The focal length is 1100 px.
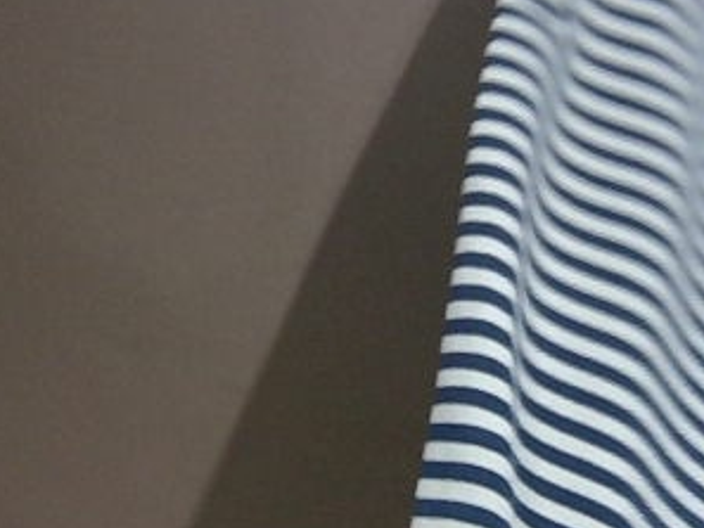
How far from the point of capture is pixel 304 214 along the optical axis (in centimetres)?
23.2

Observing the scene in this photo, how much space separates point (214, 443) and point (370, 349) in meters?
0.038

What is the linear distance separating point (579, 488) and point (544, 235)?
1.99 inches

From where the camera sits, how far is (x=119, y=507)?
0.735 ft

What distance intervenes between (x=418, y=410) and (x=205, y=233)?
5.8cm

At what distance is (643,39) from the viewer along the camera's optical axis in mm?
235

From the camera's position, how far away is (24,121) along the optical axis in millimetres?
228

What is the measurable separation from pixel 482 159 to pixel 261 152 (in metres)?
0.049

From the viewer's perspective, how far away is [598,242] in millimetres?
223

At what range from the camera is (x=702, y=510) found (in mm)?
222

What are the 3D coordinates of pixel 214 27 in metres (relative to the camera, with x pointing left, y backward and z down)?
(0.029, -0.233, -0.049)

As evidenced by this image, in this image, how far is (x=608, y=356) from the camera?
0.218 m

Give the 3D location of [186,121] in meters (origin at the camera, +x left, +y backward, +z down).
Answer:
(0.034, -0.231, -0.029)

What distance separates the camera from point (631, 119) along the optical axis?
23.0 cm

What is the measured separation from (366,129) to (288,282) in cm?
3.7

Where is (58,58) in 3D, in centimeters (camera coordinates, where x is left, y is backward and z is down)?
(6.0, -23.0, -4.2)

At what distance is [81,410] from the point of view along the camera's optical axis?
0.225 m

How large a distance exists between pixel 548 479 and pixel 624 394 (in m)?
0.024
